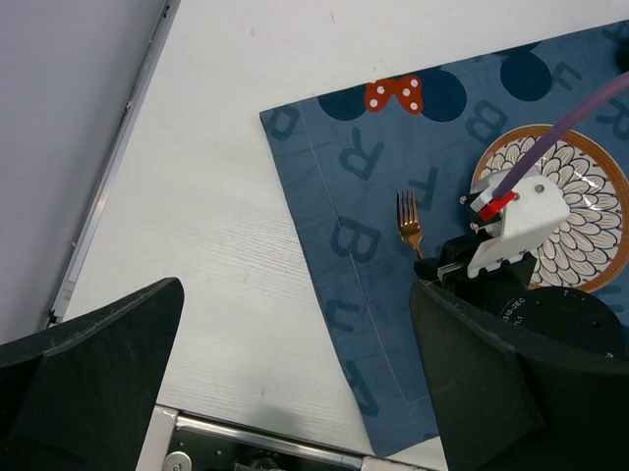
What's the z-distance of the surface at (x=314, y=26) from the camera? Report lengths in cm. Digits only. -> 49.1
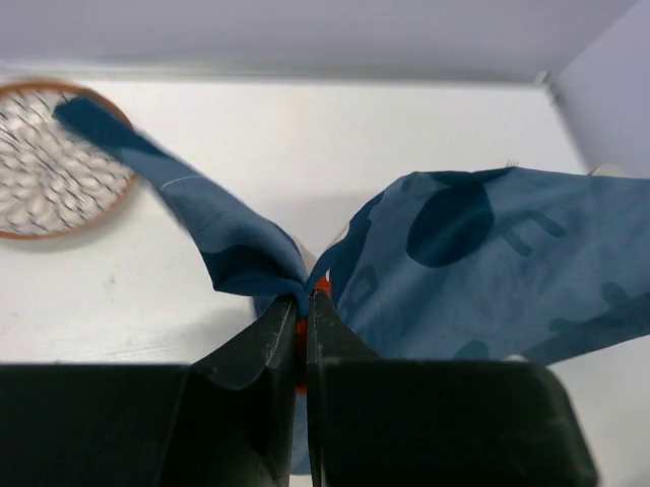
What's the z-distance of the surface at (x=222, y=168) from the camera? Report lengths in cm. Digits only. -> 53.2
